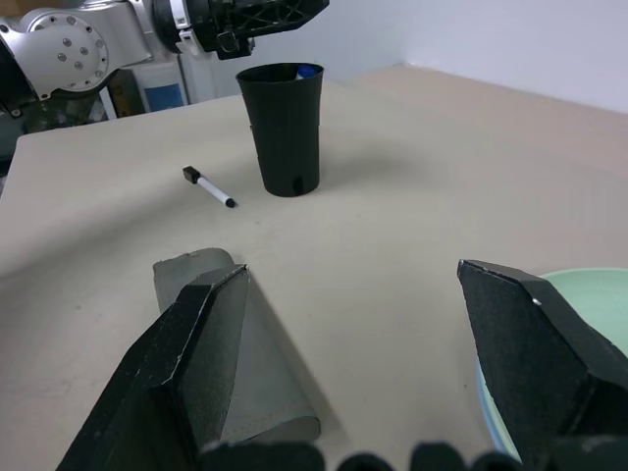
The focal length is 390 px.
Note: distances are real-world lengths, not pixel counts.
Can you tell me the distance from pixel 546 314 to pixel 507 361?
1.5 cm

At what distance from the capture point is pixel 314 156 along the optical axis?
36.1 cm

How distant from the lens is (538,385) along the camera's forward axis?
68 millimetres

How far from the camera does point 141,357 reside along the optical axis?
0.064m

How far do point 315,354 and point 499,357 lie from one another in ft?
0.509

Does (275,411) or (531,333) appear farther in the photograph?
(275,411)

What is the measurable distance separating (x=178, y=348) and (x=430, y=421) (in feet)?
0.531

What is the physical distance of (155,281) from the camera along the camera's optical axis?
0.257 m

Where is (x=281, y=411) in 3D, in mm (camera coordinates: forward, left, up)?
(175, 12, -80)

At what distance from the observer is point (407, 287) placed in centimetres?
26.3

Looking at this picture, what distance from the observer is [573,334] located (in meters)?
0.064

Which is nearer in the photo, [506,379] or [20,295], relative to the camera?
[506,379]

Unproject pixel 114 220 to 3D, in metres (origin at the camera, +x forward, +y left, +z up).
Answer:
(0.372, 0.188, 0.015)

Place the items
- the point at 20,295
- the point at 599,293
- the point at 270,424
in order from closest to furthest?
the point at 270,424
the point at 599,293
the point at 20,295

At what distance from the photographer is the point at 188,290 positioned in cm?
7.8

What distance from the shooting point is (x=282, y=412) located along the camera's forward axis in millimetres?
174

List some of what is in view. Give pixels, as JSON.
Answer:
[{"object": "blue-capped marker", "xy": [305, 71]}]

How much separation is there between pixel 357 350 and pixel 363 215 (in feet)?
0.493
